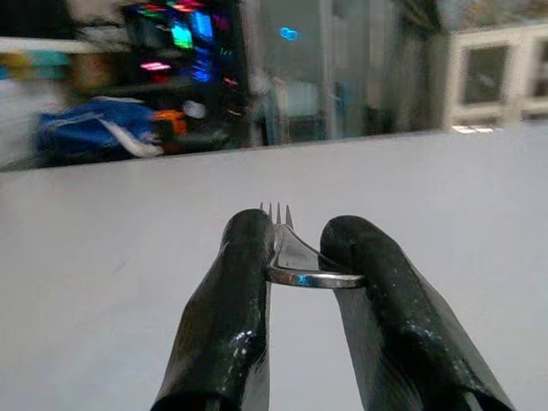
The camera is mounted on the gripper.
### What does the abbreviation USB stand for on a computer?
Universal Serial Bus

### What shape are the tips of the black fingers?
Their tips are rounded.

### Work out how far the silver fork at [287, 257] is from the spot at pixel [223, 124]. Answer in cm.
87.6

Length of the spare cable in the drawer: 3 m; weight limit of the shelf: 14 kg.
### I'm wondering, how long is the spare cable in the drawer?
3 m

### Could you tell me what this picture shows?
Two black gripper fingers hold a silver fork over a plain white surface, with a blurry, cluttered room and colourful lights behind.

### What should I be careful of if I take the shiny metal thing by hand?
Avoid the pointed tines.

